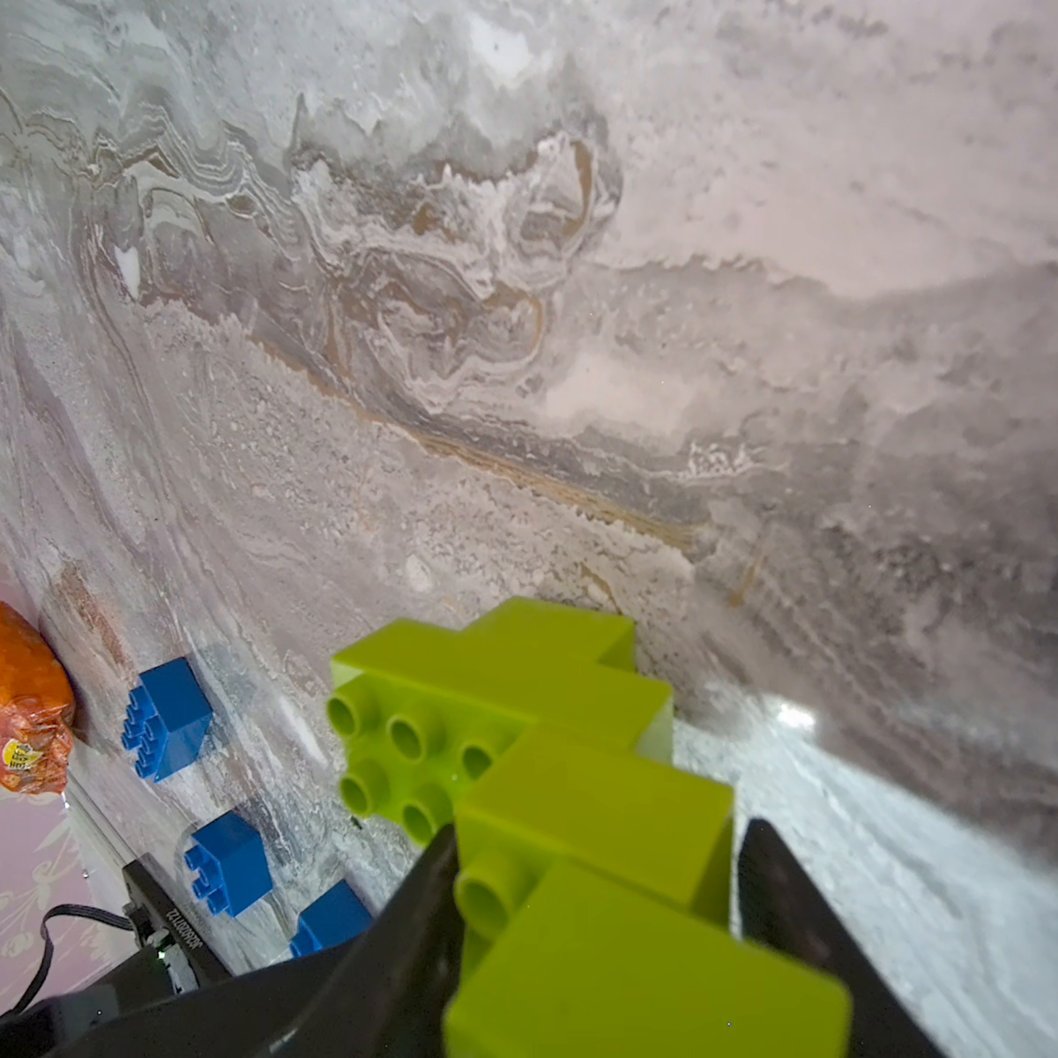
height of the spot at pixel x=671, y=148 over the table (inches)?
0.0
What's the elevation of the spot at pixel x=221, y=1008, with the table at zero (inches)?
2.7
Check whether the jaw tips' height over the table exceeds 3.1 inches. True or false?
False.
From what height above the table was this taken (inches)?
3.9
